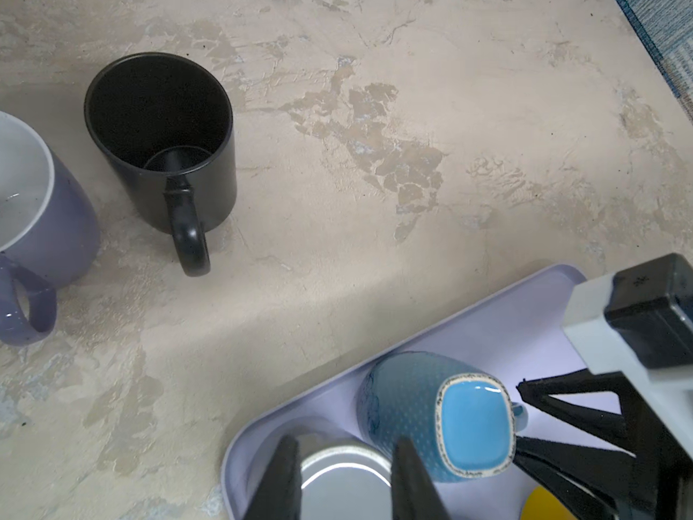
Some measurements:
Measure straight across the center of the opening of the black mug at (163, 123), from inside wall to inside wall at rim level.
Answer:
Around 8 cm
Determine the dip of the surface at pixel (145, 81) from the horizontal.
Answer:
Around 85°
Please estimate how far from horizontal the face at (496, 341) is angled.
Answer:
Around 2°
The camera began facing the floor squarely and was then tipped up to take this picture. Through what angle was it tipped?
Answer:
Around 22°
